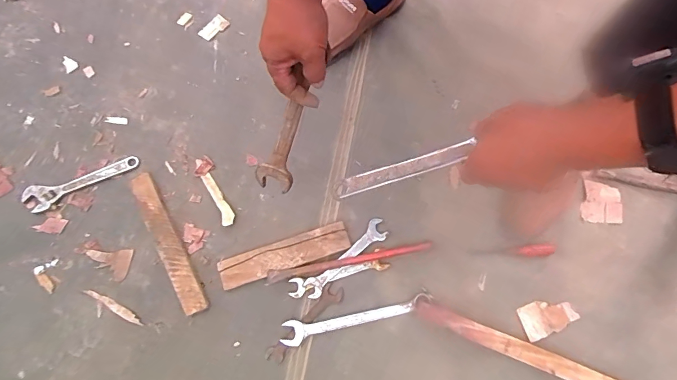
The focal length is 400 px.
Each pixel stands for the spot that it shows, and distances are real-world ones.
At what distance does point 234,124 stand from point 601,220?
2.213ft

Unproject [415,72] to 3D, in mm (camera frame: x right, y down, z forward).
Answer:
(149, -229, 776)

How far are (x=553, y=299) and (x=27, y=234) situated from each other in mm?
883

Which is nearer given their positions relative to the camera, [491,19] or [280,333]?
[280,333]

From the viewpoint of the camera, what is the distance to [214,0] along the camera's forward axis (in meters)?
0.771

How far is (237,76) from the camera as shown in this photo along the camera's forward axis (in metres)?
0.744

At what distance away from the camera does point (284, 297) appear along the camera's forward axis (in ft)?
2.156

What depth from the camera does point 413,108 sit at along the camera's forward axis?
76.7 centimetres

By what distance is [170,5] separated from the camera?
76.4 centimetres

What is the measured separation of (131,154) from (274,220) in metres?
0.277

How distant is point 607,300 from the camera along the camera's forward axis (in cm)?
67.6

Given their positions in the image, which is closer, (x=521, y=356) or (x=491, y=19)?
(x=521, y=356)

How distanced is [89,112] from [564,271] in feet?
2.879

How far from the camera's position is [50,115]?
714mm

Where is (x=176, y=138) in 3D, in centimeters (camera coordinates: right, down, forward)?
(-28.9, -9.3, 71.4)

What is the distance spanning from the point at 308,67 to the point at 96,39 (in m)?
0.533

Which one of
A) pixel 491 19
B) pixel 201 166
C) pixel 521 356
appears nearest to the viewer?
pixel 521 356

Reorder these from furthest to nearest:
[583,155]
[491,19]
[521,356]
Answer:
1. [491,19]
2. [521,356]
3. [583,155]

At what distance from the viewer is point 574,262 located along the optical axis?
689 mm

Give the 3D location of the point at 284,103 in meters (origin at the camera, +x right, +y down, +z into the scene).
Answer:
(-0.100, -0.159, 0.735)

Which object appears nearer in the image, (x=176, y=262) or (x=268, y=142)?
(x=176, y=262)

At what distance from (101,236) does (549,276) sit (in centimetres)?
76.1

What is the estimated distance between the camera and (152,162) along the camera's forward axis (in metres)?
0.701
